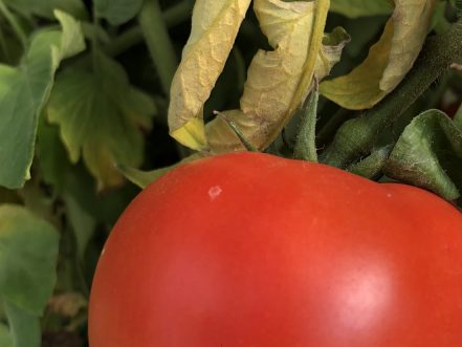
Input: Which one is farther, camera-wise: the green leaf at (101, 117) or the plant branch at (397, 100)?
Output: the green leaf
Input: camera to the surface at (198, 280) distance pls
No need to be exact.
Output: roughly 9 inches
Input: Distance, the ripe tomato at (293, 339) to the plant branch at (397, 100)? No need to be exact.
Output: roughly 3 inches
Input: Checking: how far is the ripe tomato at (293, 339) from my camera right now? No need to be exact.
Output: roughly 9 inches
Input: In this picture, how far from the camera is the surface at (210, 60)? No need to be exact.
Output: roughly 10 inches
